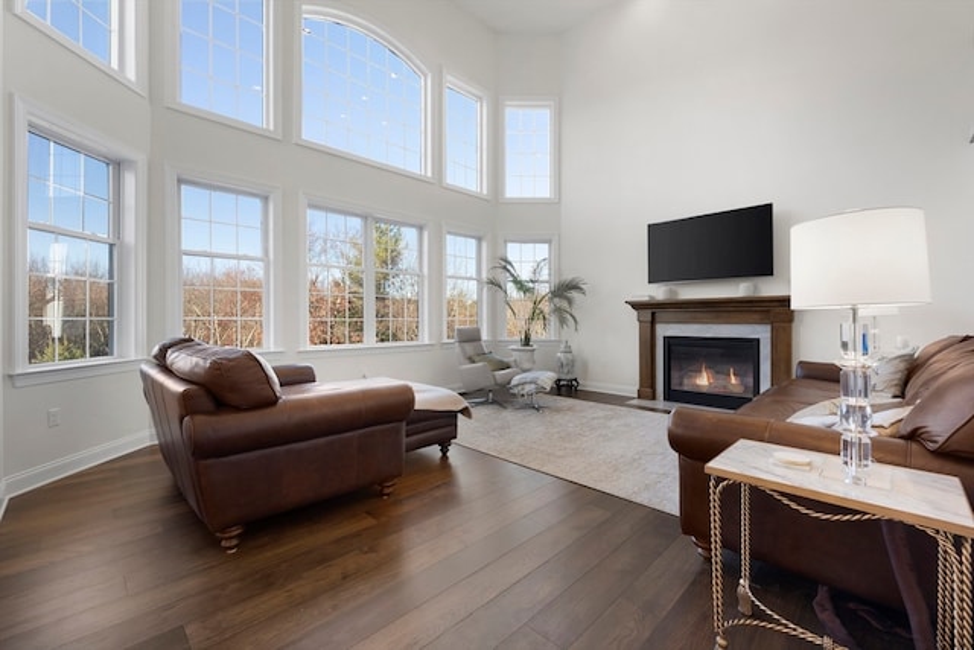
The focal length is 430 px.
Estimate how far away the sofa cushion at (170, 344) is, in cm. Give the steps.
Edges: (155, 361), (188, 336)
True size ≈ 25.3 cm
Size in pixels = sqrt((188 - 155)^2 + (361 - 336)^2) = 41 px
Distance = focal length * true size / size in pixels = 430 * 25.3 / 41 = 265.3 cm
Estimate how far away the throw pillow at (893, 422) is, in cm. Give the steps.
Edges: (873, 416), (910, 410)
True size ≈ 14.7 cm
Size in pixels = sqrt((910 - 873)^2 + (416 - 410)^2) = 37 px
Distance = focal length * true size / size in pixels = 430 * 14.7 / 37 = 170.8 cm
